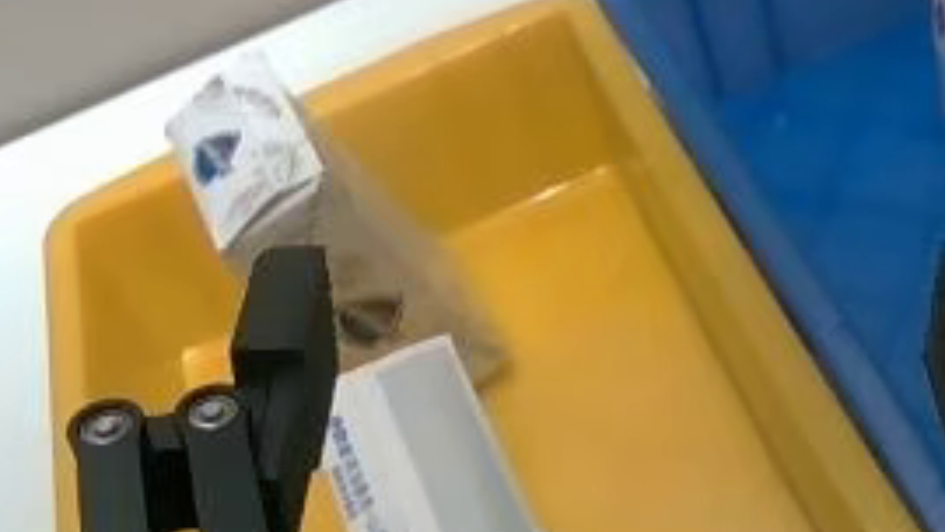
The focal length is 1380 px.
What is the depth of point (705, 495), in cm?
37.8
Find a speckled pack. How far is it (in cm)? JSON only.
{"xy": [428, 484], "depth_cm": 27.2}
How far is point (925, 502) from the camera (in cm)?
28.4
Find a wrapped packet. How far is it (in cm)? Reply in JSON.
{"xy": [253, 155], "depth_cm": 36.2}
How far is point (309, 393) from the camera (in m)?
0.162
